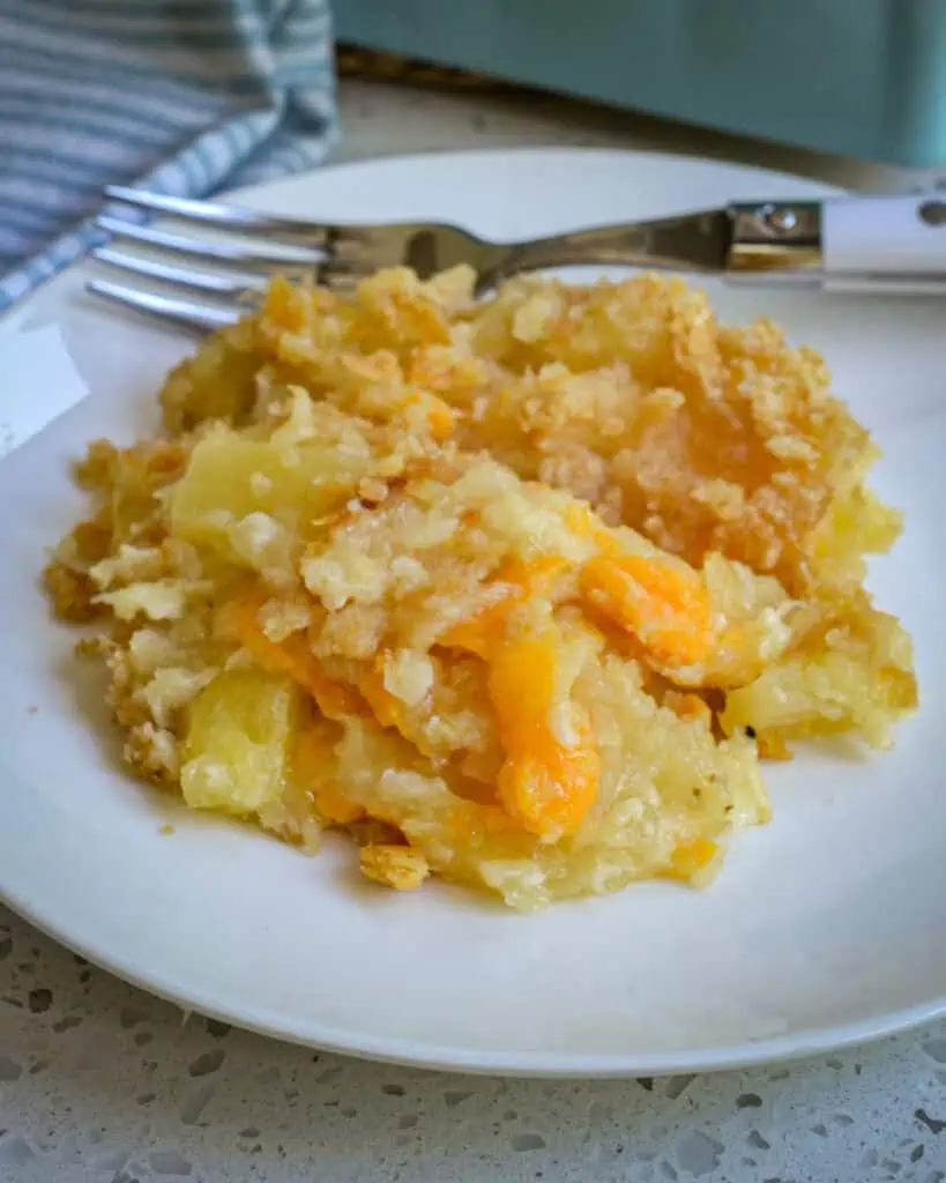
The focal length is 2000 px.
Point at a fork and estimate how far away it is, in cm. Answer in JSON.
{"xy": [350, 252], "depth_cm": 32.8}
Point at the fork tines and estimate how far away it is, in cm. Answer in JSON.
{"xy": [214, 250], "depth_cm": 32.6}
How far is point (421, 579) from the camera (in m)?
0.25
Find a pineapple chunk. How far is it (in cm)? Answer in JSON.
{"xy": [258, 483], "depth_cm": 26.2}
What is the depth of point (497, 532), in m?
0.25
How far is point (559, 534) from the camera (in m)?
0.26
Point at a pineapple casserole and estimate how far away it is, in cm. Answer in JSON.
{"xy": [490, 577], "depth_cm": 25.4}
